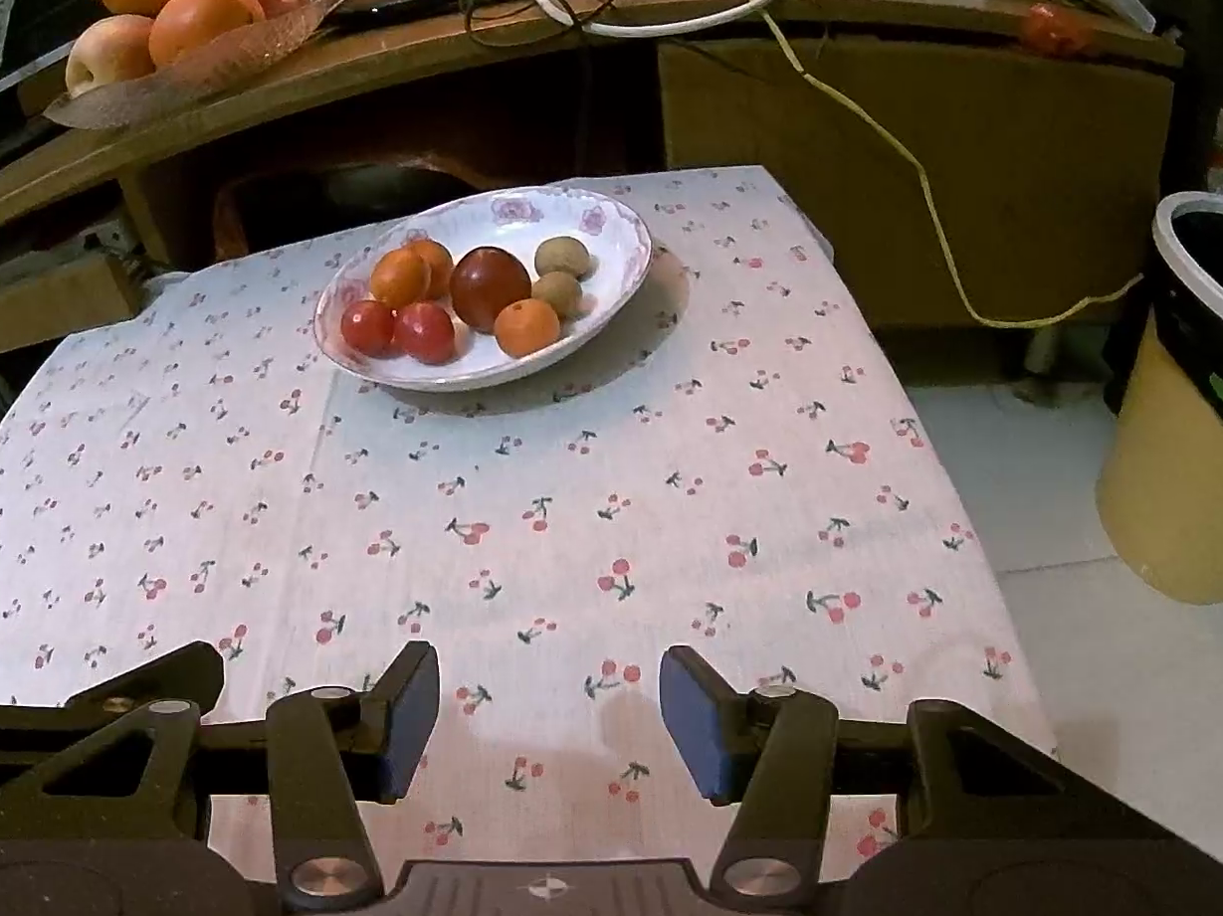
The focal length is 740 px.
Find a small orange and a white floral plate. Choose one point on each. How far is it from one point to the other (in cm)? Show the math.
Small orange: pixel (526, 326), depth: about 34.1 cm
White floral plate: pixel (509, 219), depth: about 43.4 cm
Offset in the image plane: about 8.9 cm
Depth offset = 43.4 - 34.1 = 9.3 cm
Total distance = sqrt(offset in the image plane^2 + depth offset^2) = sqrt(8.9^2 + 9.3^2) = 12.9 cm
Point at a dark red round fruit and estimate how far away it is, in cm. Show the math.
Pixel: (427, 335)
Edges: (424, 301), (424, 363)
Span in the image = 363 - 301 = 62 px
Physical span: about 3.1 cm
Distance = focal length * physical span / span in the image = 740 * 3.1 / 62 = 37.0 cm
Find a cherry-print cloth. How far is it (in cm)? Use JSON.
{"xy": [725, 478], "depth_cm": 28.8}
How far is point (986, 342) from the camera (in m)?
0.718
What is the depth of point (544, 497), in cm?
30.2
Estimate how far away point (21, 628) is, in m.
0.301
